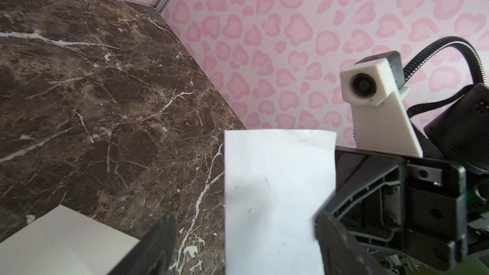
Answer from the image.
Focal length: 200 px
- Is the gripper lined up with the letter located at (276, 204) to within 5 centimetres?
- Yep
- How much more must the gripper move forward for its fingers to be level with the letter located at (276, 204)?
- Around 17 millimetres
